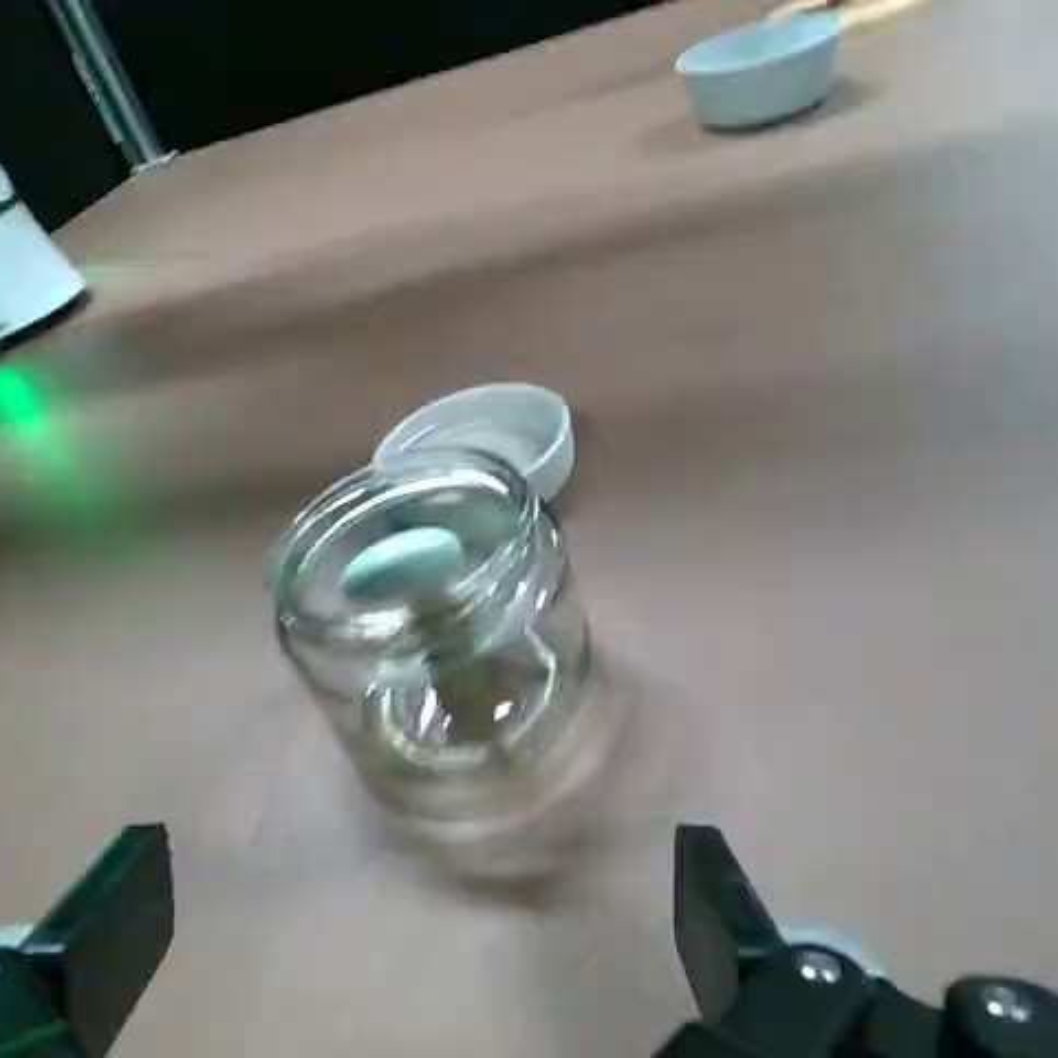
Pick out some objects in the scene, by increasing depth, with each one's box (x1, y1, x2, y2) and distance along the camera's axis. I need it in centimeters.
clear glass jar: [273, 450, 615, 873], 23.8 cm
white round lid: [375, 384, 575, 500], 36.1 cm
light blue bowl: [674, 11, 842, 128], 58.7 cm

